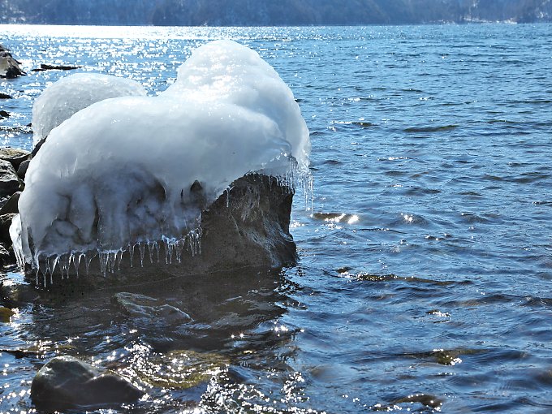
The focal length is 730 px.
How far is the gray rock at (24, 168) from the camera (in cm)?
1049.2
